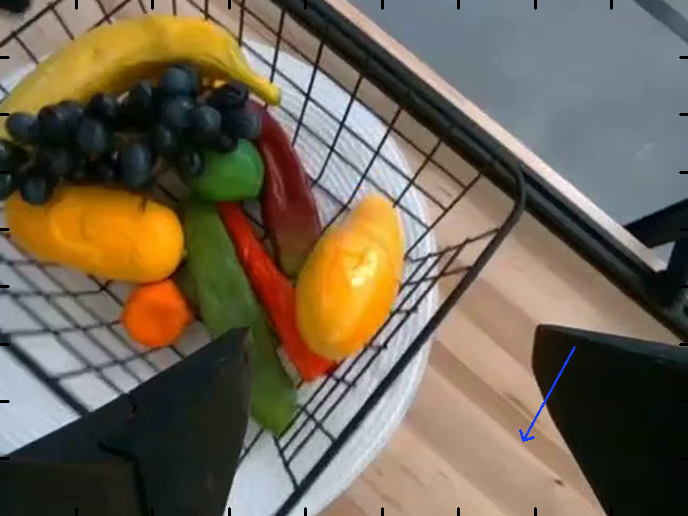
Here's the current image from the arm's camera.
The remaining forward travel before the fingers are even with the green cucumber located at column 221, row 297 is 7.5 inches.
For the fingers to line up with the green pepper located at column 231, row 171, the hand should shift 3.4 inches left.
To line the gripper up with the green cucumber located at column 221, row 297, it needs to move 3.6 inches left.
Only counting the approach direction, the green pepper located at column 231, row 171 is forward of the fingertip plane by 8.6 inches.
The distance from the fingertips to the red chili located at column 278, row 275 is 9.1 inches.
